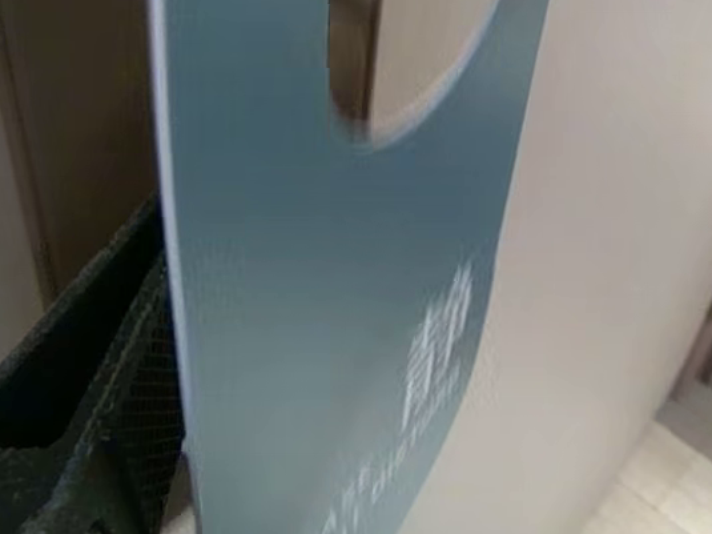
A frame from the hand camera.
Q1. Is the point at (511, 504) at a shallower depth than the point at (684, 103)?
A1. no

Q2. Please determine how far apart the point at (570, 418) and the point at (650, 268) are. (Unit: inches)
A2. approx. 5.2 inches

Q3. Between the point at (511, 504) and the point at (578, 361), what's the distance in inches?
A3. approx. 4.7 inches

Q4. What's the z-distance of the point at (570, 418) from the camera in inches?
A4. approx. 25.8 inches

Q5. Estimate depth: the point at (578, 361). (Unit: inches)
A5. approx. 23.1 inches

